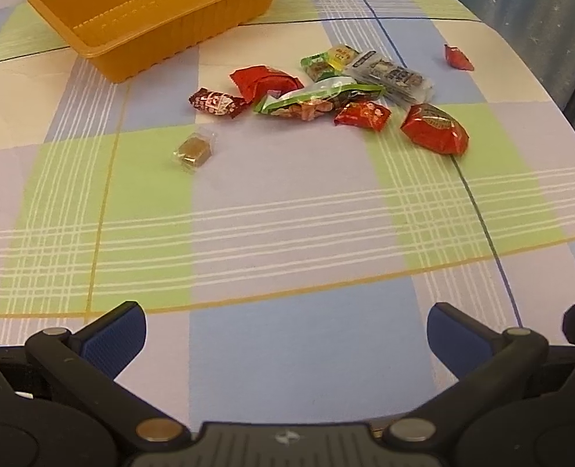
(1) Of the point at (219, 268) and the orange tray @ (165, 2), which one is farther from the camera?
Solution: The orange tray @ (165, 2)
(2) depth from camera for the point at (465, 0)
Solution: Approx. 94 cm
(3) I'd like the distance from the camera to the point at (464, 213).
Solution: Approx. 32 cm
